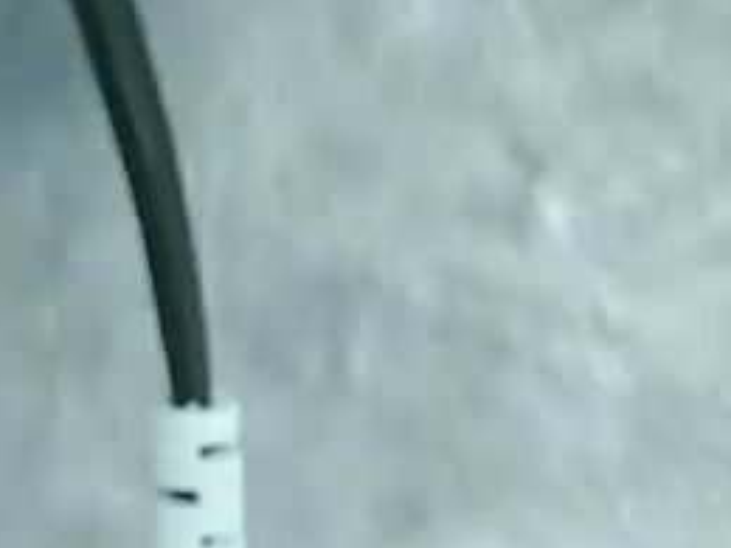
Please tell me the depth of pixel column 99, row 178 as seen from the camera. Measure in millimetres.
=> 164 mm.
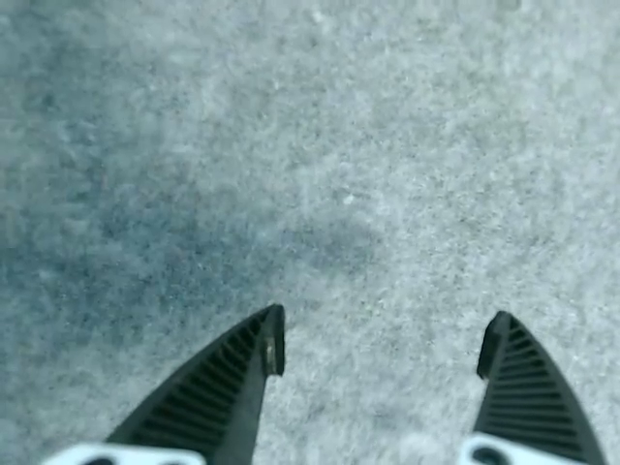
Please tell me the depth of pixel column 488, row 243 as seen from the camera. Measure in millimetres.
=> 171 mm.
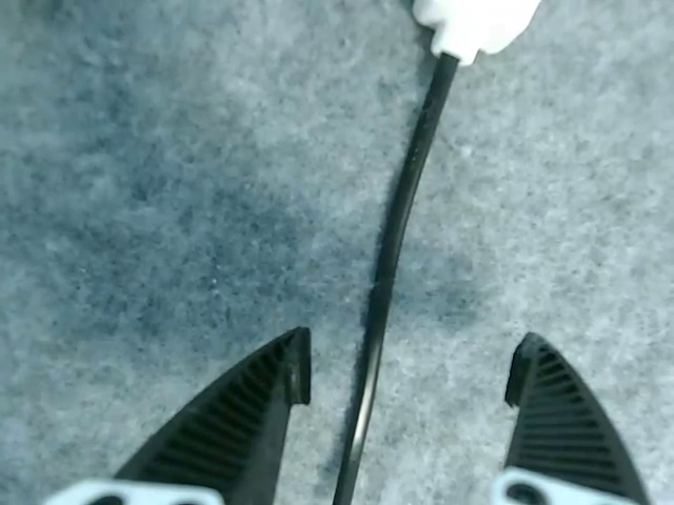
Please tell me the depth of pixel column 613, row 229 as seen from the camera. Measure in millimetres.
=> 137 mm.
